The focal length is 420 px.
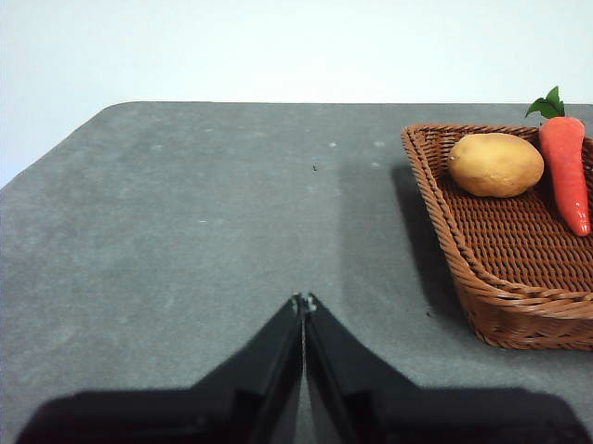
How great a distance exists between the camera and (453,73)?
2.359 ft

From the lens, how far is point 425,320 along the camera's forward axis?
0.291 metres

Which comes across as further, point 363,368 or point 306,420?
point 306,420

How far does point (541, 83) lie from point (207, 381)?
840 mm

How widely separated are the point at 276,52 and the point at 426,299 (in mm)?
520

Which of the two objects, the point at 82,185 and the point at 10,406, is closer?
the point at 10,406

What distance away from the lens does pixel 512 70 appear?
722 millimetres

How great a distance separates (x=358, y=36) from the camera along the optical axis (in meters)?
0.680

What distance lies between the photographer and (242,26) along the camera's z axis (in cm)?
66.9

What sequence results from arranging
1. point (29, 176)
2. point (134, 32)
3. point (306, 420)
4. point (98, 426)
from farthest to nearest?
1. point (134, 32)
2. point (29, 176)
3. point (306, 420)
4. point (98, 426)

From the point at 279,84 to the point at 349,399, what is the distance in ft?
2.285

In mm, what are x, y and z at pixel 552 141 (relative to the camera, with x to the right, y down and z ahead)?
(249, -78, 408)

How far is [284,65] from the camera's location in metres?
0.698

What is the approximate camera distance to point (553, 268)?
12.72 inches

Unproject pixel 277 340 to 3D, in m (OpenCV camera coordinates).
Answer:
(-0.004, 0.027, 0.097)

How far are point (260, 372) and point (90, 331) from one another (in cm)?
23.9

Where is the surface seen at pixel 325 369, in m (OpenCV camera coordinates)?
(0.006, 0.030, 0.087)

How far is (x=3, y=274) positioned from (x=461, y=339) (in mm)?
340

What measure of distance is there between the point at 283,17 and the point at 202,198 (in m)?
0.382

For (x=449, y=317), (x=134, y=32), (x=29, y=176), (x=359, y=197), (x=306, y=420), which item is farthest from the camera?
(x=134, y=32)

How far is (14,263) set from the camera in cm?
34.1

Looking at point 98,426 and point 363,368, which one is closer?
point 98,426

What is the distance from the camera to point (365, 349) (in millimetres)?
93
